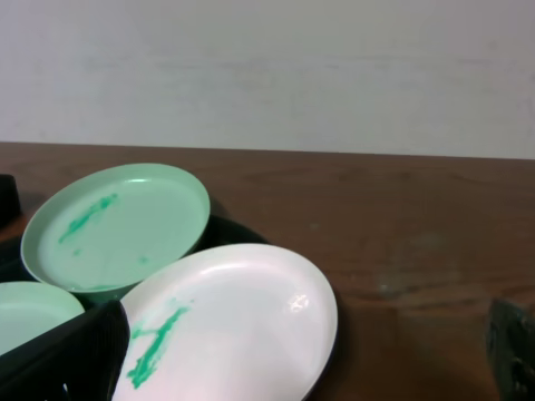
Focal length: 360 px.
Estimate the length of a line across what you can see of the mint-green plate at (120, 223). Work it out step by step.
Physical span ~ 18.3 cm
Opposite edges: (36, 278), (193, 177)
Span in the image = sqrt((193 - 36)**2 + (278 - 177)**2) = 187 px
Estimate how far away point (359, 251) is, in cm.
39.0
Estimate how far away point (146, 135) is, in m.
0.640
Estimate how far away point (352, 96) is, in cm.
55.9
